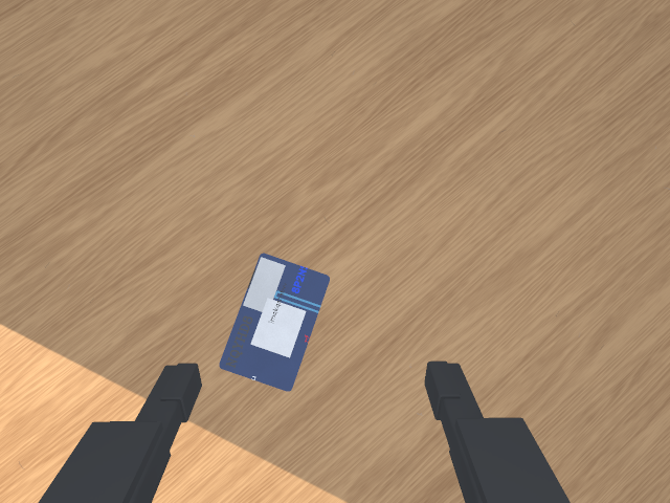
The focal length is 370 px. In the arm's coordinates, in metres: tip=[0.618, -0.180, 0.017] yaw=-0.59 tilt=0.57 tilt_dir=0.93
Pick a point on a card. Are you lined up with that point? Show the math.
Card: pixel (274, 322)
Spot straight below the gripper: (314, 341)
Error right in the picture ≈ -0.028 m
Error up in the picture ≈ 0.014 m
Picture right, in the arm's axes = (cos(yaw), sin(yaw)) = (cos(-0.59), sin(-0.59)) = (0.831, -0.556)
Picture up, in the arm's axes = (-sin(yaw), cos(yaw)) = (0.556, 0.831)
Move = error right × picture right + error up × picture up = -0.028 × (0.831, -0.556) + 0.014 × (0.556, 0.831) = (-0.015, 0.027) m
Target = tip + move = (0.618, -0.180) + (-0.015, 0.027) = (0.603, -0.153) m
Length of the move = √((-0.015)² + 0.027²) = 0.031 m
Lined up (within 0.02 m)? 0.031 ≥ 0.02, so no
